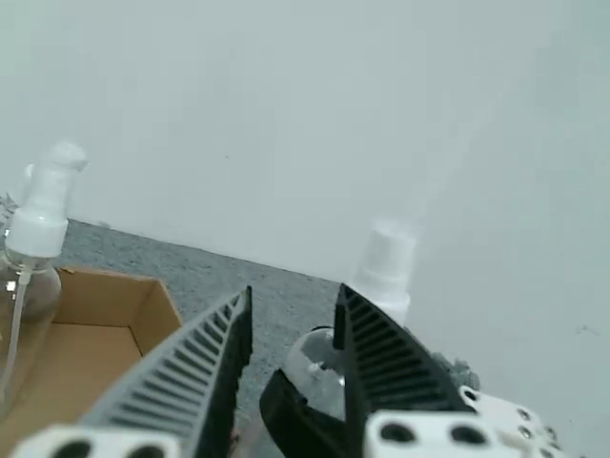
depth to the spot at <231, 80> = 42cm
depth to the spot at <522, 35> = 50cm
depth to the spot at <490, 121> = 58cm
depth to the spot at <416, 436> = 6cm
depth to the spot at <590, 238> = 57cm
